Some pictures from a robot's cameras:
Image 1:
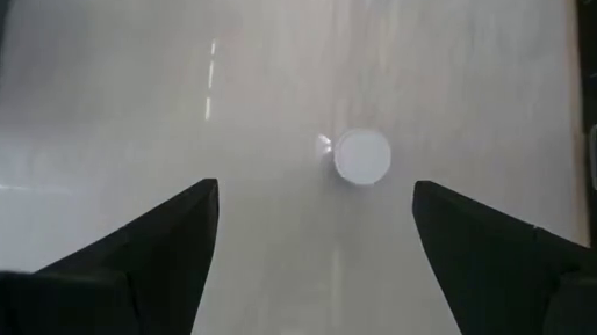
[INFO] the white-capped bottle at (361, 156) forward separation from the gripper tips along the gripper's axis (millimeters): 77
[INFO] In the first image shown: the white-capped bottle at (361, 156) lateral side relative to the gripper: right
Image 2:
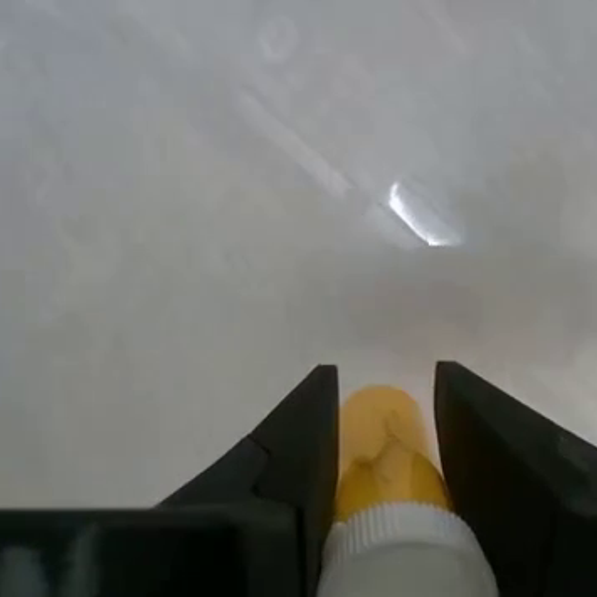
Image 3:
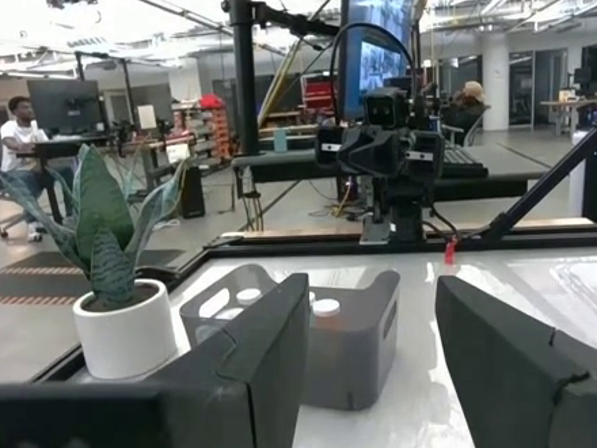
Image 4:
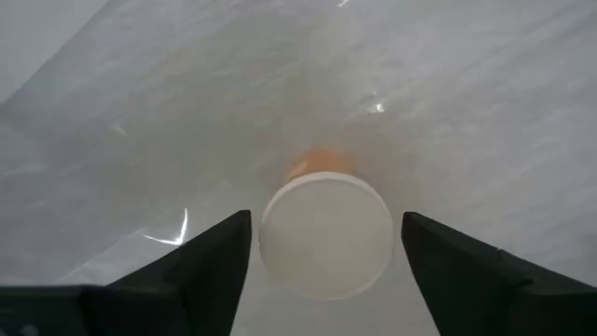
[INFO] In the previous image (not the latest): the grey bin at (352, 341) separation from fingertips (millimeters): 246
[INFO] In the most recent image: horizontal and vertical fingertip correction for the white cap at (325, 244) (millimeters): 1 to the left, 11 down
